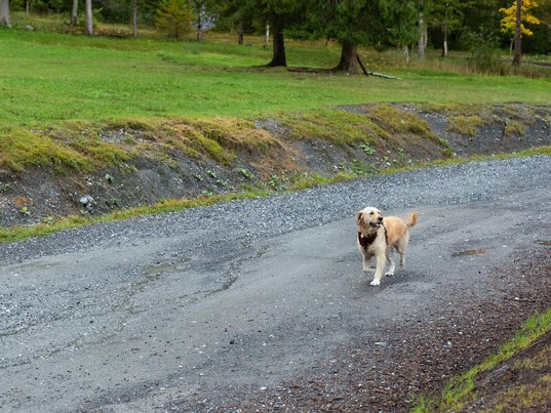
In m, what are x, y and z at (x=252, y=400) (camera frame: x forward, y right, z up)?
(7.91, -0.20, -1.75)

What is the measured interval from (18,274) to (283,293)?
398cm

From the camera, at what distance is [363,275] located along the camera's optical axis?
12053 millimetres

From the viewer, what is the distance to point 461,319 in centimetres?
1011

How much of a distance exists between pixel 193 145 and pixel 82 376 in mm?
13875

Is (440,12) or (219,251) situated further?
(440,12)

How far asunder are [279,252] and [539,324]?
16.5 ft

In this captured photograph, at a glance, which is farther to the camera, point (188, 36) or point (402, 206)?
point (188, 36)

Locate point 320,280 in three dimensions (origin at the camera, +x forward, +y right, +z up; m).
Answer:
(11.93, 0.61, -1.00)

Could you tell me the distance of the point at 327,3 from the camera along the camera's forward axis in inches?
1656

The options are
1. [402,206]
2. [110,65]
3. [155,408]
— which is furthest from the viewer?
[110,65]

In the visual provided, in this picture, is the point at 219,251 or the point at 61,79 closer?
the point at 219,251

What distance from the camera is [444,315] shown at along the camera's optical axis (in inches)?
404

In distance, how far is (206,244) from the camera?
1446 centimetres

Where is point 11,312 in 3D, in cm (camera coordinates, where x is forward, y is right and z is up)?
(1058, -319, -128)

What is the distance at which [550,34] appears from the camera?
7326 centimetres

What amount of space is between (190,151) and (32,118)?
403 centimetres

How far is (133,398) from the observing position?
8.00m

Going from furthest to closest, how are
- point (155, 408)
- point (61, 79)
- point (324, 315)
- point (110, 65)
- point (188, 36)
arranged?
point (188, 36), point (110, 65), point (61, 79), point (324, 315), point (155, 408)

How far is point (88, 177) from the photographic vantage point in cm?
1866

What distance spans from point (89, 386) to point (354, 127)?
19311mm

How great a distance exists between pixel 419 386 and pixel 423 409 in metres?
0.78

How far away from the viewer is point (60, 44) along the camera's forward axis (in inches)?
1946
